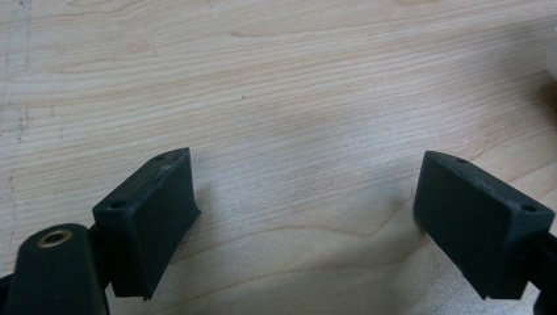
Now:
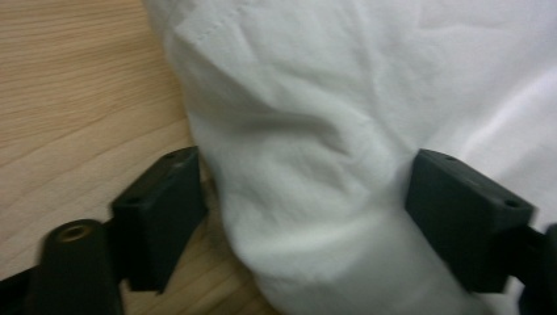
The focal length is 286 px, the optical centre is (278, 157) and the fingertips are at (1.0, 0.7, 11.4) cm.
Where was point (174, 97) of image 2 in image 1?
[539, 135]
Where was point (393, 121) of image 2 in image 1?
out of view
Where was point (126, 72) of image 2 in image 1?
[483, 107]
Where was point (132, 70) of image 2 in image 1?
[487, 104]
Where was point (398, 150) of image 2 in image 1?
out of view
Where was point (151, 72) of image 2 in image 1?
[507, 108]
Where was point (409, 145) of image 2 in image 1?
out of view
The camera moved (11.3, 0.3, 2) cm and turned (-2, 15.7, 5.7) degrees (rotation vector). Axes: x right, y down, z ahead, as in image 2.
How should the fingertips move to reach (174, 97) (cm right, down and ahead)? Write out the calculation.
In image 1: (539, 135)
Lens distortion: small
With the camera's turn undone = (539, 135) rotated by (2, -15.7, -5.7) degrees = (419, 112)
Shift in x = 419 - 174 = 245 px
Pixels from centre = 419 - 278 = 141 px
Depth = (focal length · move right - pixels from centre · move ahead) / shift = (286 · 11.3 - 141 · 2) / 245 = (3231.8 - 282) / 245 = 2949.8 / 245 = 12.0 cm
Right of the camera = (x - centre x) · depth / focal length = (174 - 278) · 12.0 / 286 = -4.4 cm
Down from the camera = (y - centre y) · depth / focal length = (97 - 157) · 12.0 / 286 = -2.5 cm
From the fingertips = (right, down, depth) - fingertips = (-4.4, -2.5, 12.0) - (1.0, 0.7, 11.4) = (-5.4, -3.2, 0.6) cm
Would the fingertips close on that exact spot? no
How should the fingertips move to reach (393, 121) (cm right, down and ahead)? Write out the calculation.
In image 1: out of view, so can't triangulate
Depth by eye ≈ 11.5 cm
Right of the camera = (x - centre x) · depth / focal length = (393 - 278) · 11.5 / 286 = 4.6 cm
Down from the camera = (y - centre y) · depth / focal length = (121 - 157) · 11.5 / 286 = -1.4 cm
From the fingertips = (right, down, depth) - fingertips = (4.6, -1.4, 11.5) - (1.0, 0.7, 11.4) = (3.6, -2.1, 0.1) cm
Would the fingertips close on that exact spot? no
